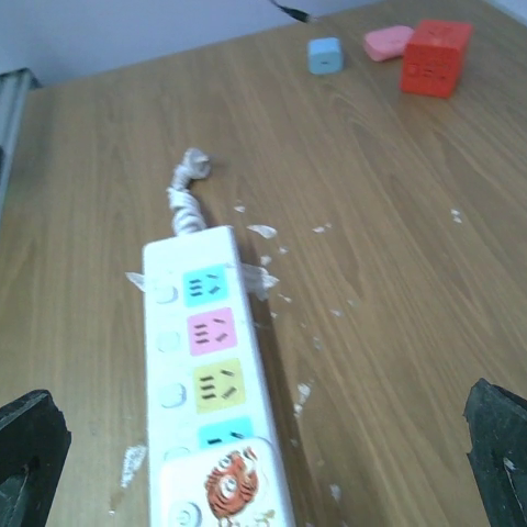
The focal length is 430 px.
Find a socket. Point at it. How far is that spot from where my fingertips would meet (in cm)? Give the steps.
Where the fingertips would meet: at (266, 412), depth ≈ 9.6 cm
Socket: at (220, 387), depth ≈ 28.3 cm
Ahead = object depth − fingertip depth = 28.3 − 9.6 = 18.7 cm
Right of the fingertips ≈ -2.9 cm
Down from the fingertips ≈ 4.7 cm
Distance = √(ahead² + right² + down²) = √(18.7² + (-2.9)² + 4.7²) = 19.5 cm
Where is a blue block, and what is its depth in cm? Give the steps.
Pixel: (324, 49)
Edges: (324, 39), (326, 74)
Size in pixels = √((326 − 324)² + (74 − 39)²) = 35 px
Physical size ≈ 4.6 cm
Depth = focal length × physical size / size in pixels = 430 × 4.6 / 35 = 56.5 cm
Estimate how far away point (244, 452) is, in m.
0.198
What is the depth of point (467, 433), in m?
0.273
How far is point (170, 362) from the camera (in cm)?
29.9
